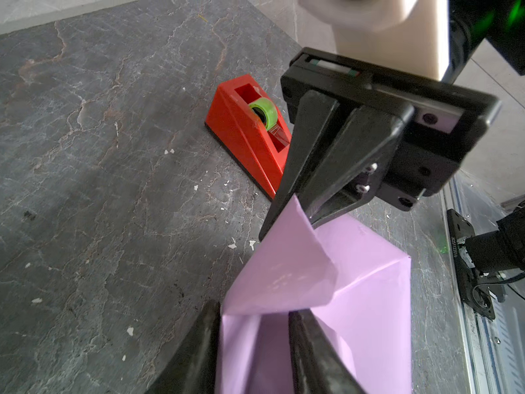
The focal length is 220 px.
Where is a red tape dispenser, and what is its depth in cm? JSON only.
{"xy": [248, 136], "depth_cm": 26.5}
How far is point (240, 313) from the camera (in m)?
0.08
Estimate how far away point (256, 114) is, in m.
0.26
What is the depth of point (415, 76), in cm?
10.2
